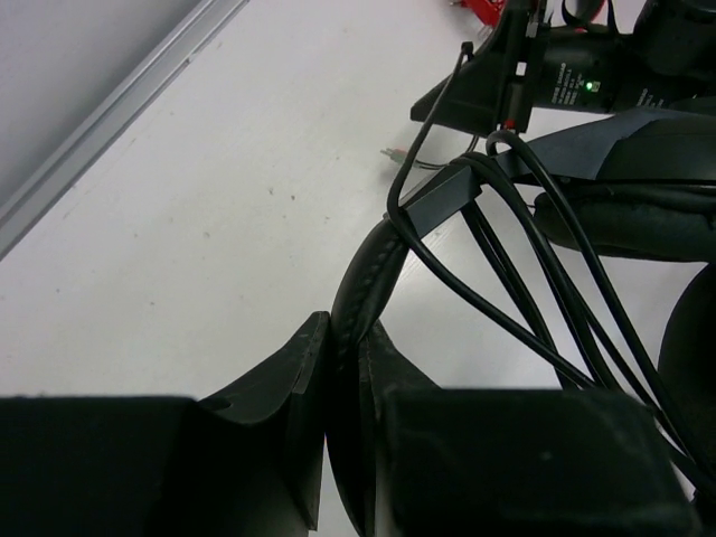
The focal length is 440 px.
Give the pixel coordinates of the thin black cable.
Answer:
[529,302]

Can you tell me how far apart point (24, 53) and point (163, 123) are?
14.0 centimetres

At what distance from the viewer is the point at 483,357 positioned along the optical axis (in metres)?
0.486

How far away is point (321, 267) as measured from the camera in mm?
497

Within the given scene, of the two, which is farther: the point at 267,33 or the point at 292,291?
the point at 267,33

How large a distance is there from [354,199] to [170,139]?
0.228 metres

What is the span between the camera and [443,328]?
0.490 metres

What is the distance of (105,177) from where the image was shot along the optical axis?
50.8 cm

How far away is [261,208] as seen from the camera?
50.5 centimetres

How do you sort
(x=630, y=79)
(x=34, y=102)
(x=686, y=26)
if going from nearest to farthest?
(x=686, y=26) → (x=630, y=79) → (x=34, y=102)

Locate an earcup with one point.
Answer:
(627, 219)

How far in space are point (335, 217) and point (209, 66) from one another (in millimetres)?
241

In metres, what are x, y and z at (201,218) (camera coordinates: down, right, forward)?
(-0.057, -0.178, 0.502)

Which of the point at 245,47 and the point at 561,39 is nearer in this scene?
the point at 561,39

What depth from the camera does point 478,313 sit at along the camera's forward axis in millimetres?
491

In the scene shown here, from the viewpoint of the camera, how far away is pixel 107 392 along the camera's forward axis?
1.562 ft

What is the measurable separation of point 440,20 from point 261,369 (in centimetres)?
56.2

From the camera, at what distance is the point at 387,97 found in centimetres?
52.3

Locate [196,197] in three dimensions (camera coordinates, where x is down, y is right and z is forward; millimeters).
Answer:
(-82, -186, 505)
